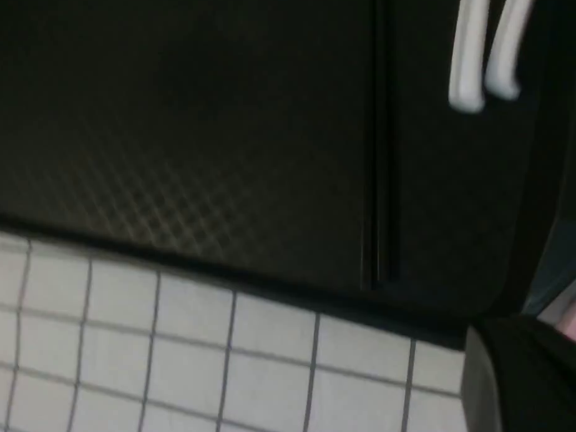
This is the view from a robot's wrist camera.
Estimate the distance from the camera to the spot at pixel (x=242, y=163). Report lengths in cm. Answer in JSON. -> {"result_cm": 30.3}
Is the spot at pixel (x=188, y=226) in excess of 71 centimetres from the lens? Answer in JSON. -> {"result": false}
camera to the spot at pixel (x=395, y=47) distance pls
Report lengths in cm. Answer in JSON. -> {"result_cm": 27.6}
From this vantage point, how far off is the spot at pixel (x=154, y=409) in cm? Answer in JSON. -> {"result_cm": 32.4}
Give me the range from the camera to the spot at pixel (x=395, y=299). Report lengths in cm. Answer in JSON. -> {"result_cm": 27.0}
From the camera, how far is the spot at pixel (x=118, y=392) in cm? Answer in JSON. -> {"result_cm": 33.4}
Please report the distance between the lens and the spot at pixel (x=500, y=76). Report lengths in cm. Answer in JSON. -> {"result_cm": 24.5}
